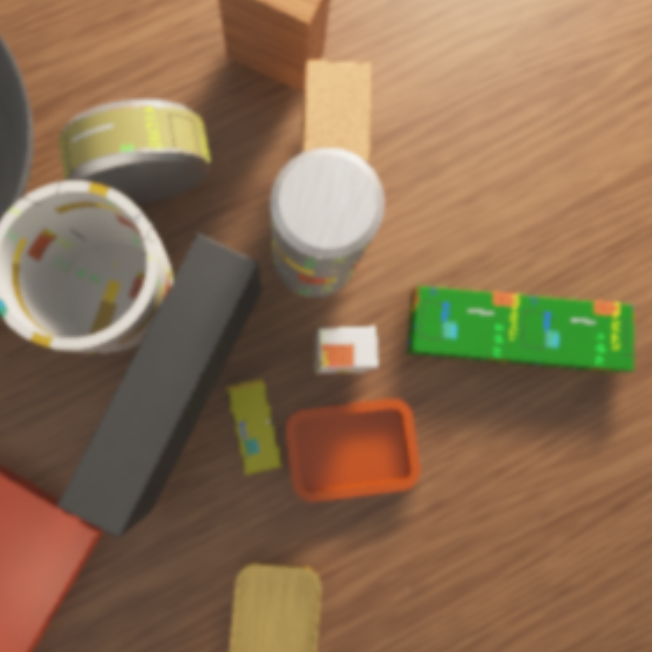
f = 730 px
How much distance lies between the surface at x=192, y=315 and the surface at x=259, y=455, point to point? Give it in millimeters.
120

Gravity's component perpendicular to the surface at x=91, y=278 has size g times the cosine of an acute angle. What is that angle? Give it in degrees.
0

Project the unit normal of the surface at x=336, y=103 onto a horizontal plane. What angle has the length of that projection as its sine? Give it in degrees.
0

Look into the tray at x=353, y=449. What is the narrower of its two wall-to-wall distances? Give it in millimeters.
43

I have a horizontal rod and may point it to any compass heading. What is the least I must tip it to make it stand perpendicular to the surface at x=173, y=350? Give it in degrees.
90

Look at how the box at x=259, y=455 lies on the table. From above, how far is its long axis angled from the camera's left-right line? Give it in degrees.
77

